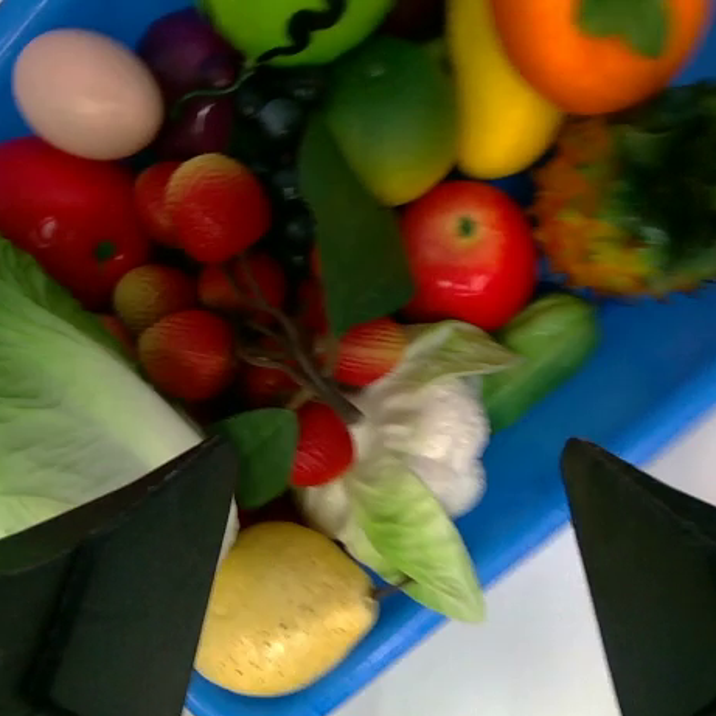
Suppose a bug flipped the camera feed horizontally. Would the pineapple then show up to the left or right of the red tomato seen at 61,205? left
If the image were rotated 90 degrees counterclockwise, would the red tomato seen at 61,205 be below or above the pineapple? below
